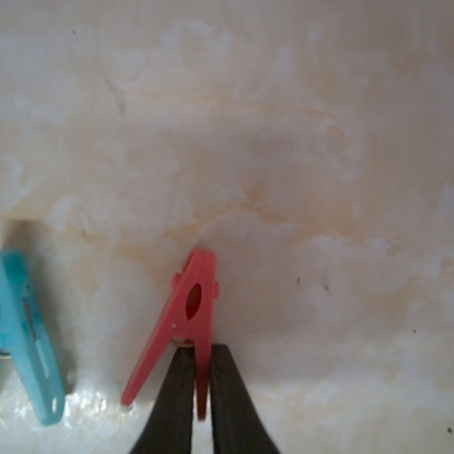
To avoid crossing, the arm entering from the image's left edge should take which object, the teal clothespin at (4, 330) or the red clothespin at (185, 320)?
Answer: The teal clothespin
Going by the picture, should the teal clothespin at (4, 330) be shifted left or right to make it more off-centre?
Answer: Left
